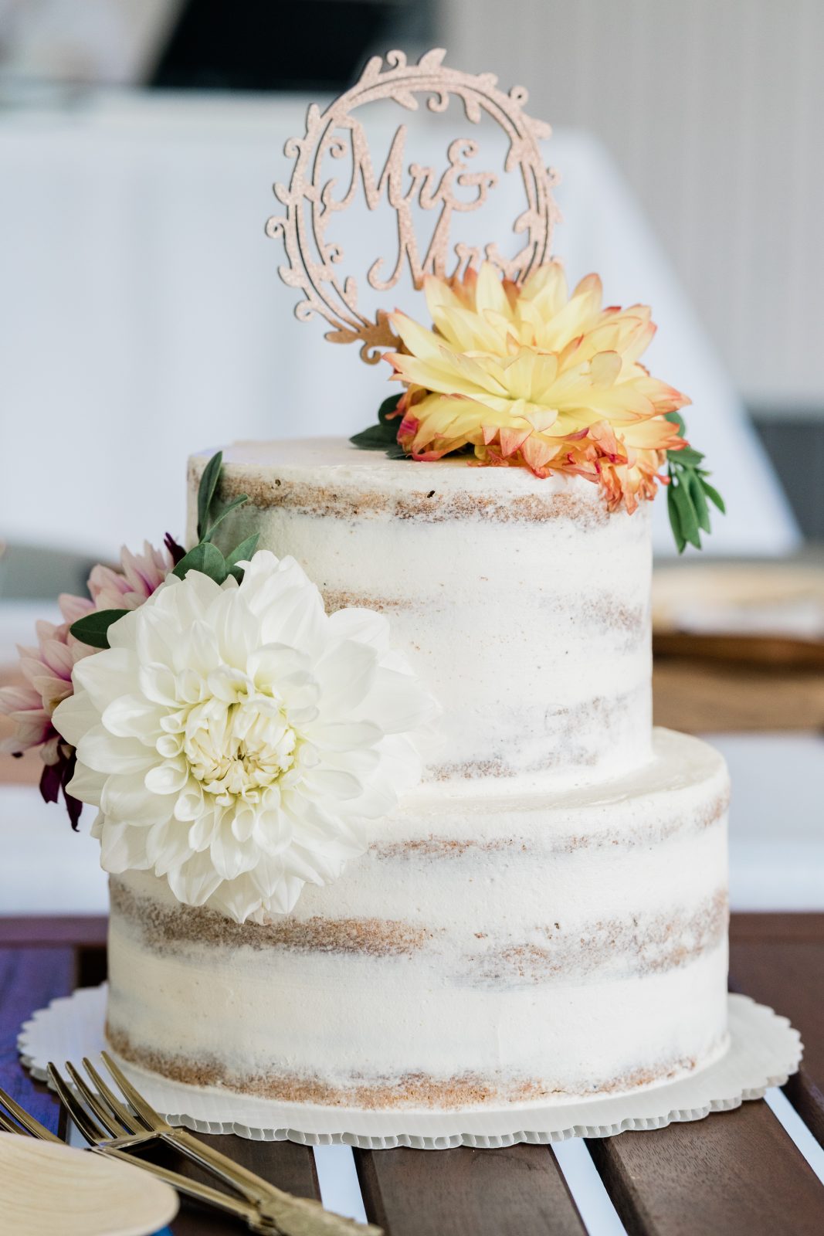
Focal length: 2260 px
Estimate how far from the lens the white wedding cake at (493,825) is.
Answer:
0.70 meters.
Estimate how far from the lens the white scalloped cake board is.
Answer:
0.69 meters.
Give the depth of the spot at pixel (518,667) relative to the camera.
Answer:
0.72 meters.
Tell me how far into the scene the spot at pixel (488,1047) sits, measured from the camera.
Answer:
0.71 meters.
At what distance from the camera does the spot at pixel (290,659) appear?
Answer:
0.65 meters.
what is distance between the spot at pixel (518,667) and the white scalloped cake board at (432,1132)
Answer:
0.15 meters.
